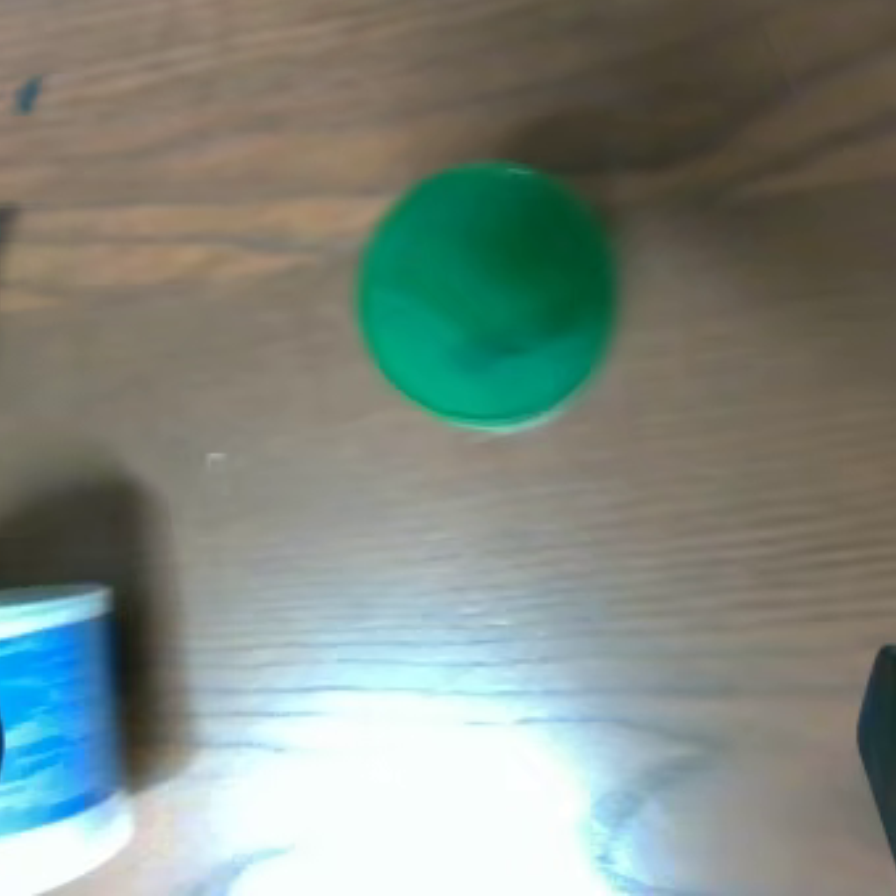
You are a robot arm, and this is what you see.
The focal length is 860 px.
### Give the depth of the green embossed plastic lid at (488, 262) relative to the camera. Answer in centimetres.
Maybe 21.2 cm.

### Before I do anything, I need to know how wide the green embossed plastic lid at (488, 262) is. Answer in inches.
Close to 2.5 in.

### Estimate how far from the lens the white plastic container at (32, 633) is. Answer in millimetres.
Its depth is about 257 mm.

